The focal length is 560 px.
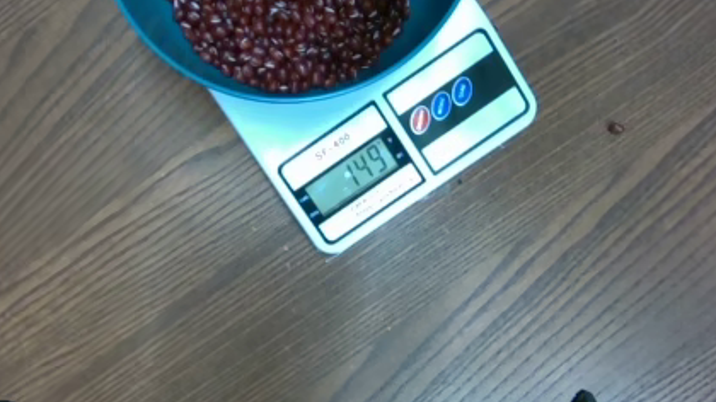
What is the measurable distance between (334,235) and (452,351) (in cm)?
10.4

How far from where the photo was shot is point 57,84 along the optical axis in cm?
33.1

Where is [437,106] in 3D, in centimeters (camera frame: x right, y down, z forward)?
(4.4, -5.4, 32.8)

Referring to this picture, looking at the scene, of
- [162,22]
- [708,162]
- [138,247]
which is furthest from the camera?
[708,162]

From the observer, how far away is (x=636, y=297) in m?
0.35

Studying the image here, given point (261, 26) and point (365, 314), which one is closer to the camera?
point (261, 26)

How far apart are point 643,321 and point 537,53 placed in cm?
17.6

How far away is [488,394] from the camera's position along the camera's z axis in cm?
34.5

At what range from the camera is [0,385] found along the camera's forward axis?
1.059 feet

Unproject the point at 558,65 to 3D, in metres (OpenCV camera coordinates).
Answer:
(0.119, -0.081, 0.353)

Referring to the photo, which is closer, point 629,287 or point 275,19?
point 275,19

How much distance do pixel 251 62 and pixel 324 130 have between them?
0.06 metres

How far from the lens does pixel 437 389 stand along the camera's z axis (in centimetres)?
34.3

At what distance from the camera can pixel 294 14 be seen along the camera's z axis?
0.934 feet

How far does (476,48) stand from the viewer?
32.8 centimetres

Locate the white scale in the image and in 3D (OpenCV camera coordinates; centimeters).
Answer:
[478,118], at (6.8, -4.7, 33.2)

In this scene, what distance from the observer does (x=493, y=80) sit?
0.33 metres

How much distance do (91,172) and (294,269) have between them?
0.460 ft
